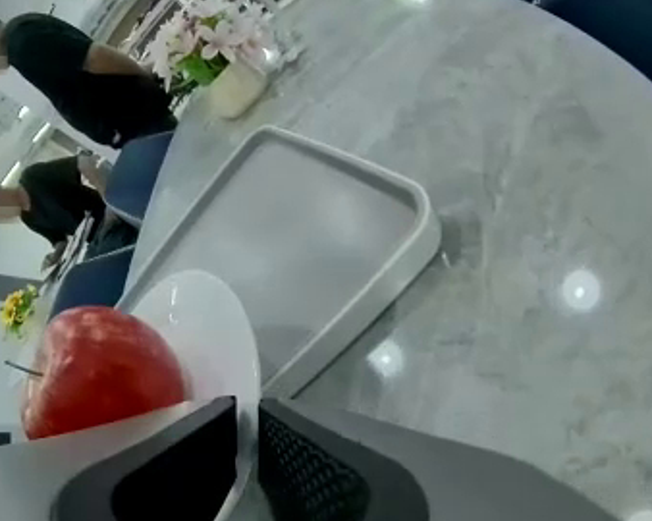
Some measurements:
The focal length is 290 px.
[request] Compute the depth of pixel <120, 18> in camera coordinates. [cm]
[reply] about 187.9 centimetres
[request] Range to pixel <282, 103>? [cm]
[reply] about 39.8 centimetres
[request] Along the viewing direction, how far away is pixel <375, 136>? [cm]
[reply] about 26.6 centimetres
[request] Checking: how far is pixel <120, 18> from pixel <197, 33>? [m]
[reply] about 3.061 metres
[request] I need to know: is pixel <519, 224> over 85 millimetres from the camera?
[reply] yes
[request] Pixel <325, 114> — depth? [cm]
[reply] about 32.5 centimetres
